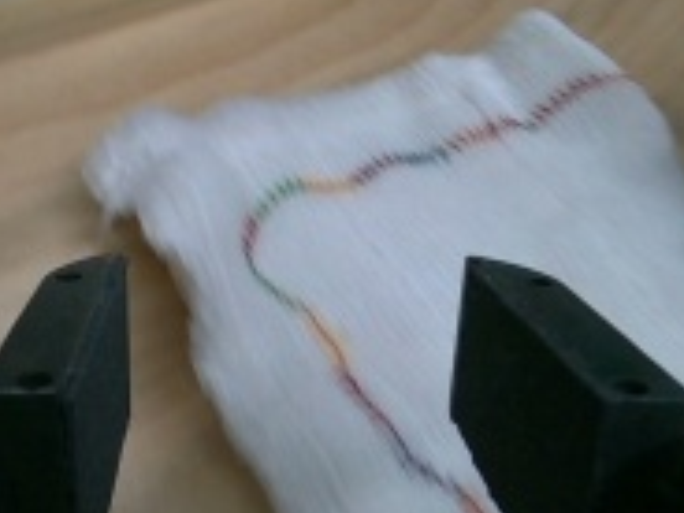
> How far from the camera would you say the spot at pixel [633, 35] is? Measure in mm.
Roughly 266 mm
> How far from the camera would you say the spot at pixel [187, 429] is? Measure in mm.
Roughly 127 mm
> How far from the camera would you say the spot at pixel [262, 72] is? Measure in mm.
Roughly 189 mm
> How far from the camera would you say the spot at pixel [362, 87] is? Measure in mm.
Roughly 190 mm
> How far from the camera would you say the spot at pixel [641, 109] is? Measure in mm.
Roughly 204 mm
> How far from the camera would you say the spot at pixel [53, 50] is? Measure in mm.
Roughly 168 mm
